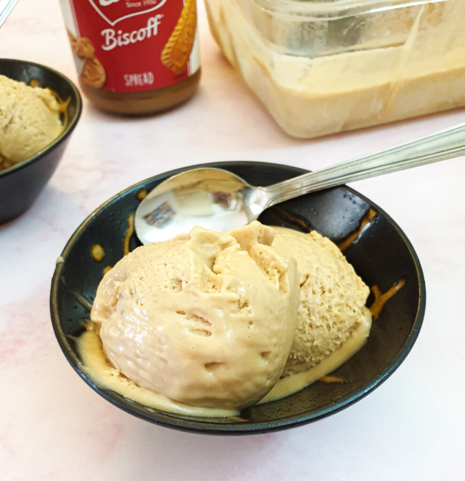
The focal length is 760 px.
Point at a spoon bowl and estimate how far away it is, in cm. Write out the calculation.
Position in the image: (194, 205)
Edges: (134, 219), (254, 189)
Size in the image = sqrt((254 - 134)^2 + (219 - 189)^2) = 124 px
Physical size ≈ 5.4 cm
Distance from the camera = focal length * physical size / size in the image = 760 * 5.4 / 124 = 33.1 cm
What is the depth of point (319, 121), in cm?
40.3
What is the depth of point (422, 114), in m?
0.427
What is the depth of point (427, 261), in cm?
33.7
